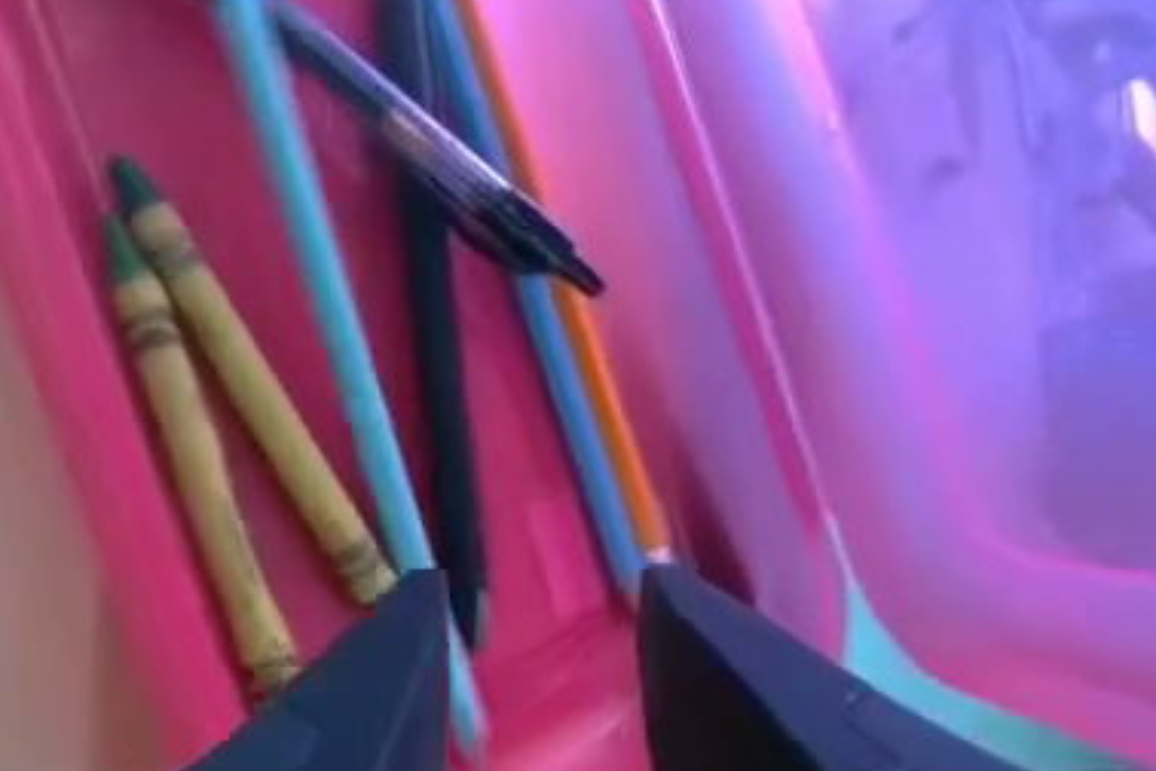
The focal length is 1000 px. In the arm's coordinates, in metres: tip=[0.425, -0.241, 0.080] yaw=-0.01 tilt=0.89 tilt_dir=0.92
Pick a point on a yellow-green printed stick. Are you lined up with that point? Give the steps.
Yellow-green printed stick: at (264, 650)
Going straight down, the gripper lands at: (266, 657)
Gap right in the image ≈ 0.000 m
Gap up in the image ≈ 0.001 m
Image right, in the arm's axes = (cos(yaw), sin(yaw)) = (cos(-0.01), sin(-0.01)) = (1.000, -0.010)
Image up, in the arm's axes = (-sin(yaw), cos(yaw)) = (0.010, 1.000)
Move = gap right × image right + gap up × image up = 0.000 × (1.000, -0.010) + 0.001 × (0.010, 1.000) = (0.000, 0.001) m
New position = tip + move = (0.425, -0.241) + (0.000, 0.001) = (0.425, -0.240) m
Distance to move = √(0.000² + 0.001²) = 0.001 m
Lined up (within 0.02 m)? 0.001 < 0.02, so yes
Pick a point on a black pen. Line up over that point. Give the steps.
Black pen: at (408, 38)
Going straight down, the gripper lands at: (266, 657)
Gap right in the image ≈ 0.022 m
Gap up in the image ≈ 0.127 m
Image right, in the arm's axes = (cos(yaw), sin(yaw)) = (cos(-0.01), sin(-0.01)) = (1.000, -0.010)
Image up, in the arm's axes = (-sin(yaw), cos(yaw)) = (0.010, 1.000)
Move = gap right × image right + gap up × image up = 0.022 × (1.000, -0.010) + 0.127 × (0.010, 1.000) = (0.023, 0.127) m
New position = tip + move = (0.425, -0.241) + (0.023, 0.127) = (0.448, -0.114) m
Distance to move = √(0.023² + 0.127²) = 0.129 m
Lined up to begin with (within 0.02 m)? 0.129 ≥ 0.02, so no
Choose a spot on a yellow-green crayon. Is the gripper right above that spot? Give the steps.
Yellow-green crayon: at (218, 328)
Going straight down, the gripper lands at: (266, 657)
Gap right in the image ≈ -0.012 m
Gap up in the image ≈ 0.055 m
Image right, in the arm's axes = (cos(yaw), sin(yaw)) = (cos(-0.01), sin(-0.01)) = (1.000, -0.010)
Image up, in the arm's axes = (-sin(yaw), cos(yaw)) = (0.010, 1.000)
Move = gap right × image right + gap up × image up = -0.012 × (1.000, -0.010) + 0.055 × (0.010, 1.000) = (-0.011, 0.055) m
New position = tip + move = (0.425, -0.241) + (-0.011, 0.055) = (0.414, -0.186) m
Distance to move = √((-0.011)² + 0.055²) = 0.056 m
Lined up (within 0.02 m)? 0.056 ≥ 0.02, so no
